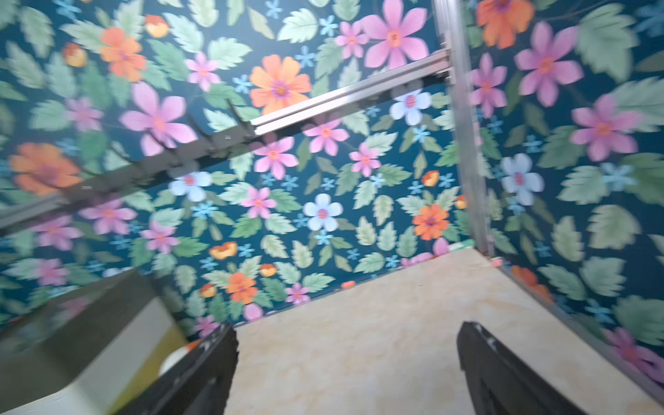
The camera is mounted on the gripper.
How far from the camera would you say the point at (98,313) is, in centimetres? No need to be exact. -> About 39 cm.
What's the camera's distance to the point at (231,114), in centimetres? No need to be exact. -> Its depth is about 47 cm.
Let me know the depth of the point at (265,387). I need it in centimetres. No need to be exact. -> Roughly 40 cm from the viewpoint.
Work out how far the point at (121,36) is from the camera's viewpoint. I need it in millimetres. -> About 430 mm from the camera.
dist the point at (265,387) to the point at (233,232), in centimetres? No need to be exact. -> It's about 30 cm.
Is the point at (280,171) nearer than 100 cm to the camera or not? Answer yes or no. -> yes
